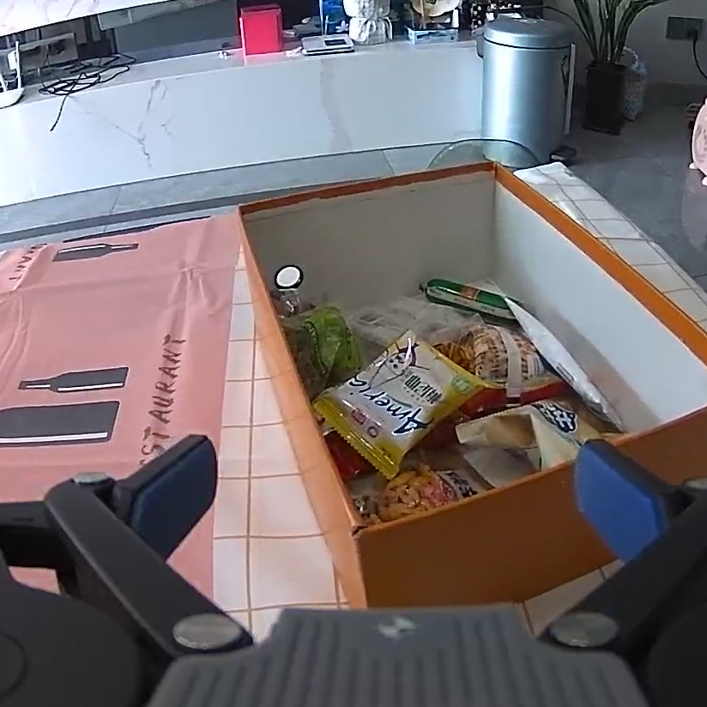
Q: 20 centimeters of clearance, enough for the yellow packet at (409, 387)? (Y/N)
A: Y
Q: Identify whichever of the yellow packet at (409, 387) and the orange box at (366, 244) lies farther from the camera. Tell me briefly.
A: The orange box is more distant.
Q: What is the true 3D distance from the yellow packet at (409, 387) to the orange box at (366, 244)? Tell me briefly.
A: ~15.4 centimeters
